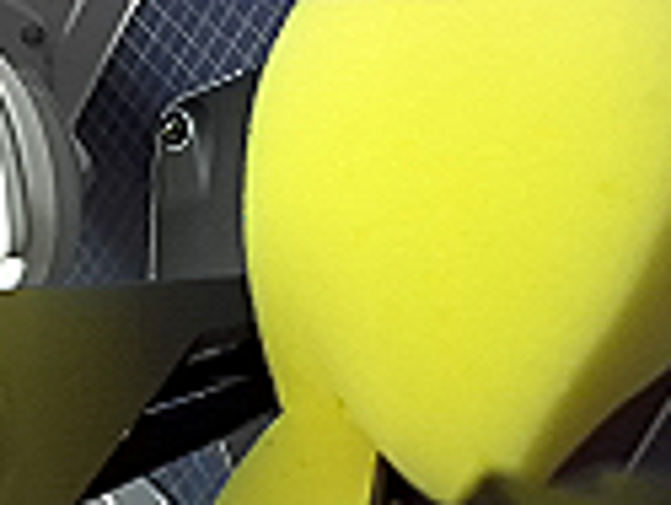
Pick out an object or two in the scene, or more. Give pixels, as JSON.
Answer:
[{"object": "bright yellow sponge", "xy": [501, 228]}]

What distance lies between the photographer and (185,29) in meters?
0.934

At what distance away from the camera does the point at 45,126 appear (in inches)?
22.56

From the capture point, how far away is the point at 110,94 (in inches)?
40.82

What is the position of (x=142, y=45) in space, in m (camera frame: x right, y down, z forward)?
(-0.402, -0.431, 0.986)

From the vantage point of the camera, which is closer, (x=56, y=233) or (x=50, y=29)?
(x=56, y=233)

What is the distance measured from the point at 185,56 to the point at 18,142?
46.4cm

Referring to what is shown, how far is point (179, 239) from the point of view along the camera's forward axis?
2.021 feet

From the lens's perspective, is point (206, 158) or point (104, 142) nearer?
point (206, 158)

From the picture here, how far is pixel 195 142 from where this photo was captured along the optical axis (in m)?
0.611

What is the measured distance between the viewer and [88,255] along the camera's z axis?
109.4cm

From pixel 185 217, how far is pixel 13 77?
25.6cm

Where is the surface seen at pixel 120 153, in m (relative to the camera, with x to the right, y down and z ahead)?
(-0.466, -0.216, 1.030)

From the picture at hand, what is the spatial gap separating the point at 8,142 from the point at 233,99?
0.859ft

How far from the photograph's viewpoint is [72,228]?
1.942ft

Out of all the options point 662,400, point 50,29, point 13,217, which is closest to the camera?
point 662,400

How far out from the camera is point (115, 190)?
3.417ft

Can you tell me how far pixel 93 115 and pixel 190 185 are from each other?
2.001 ft
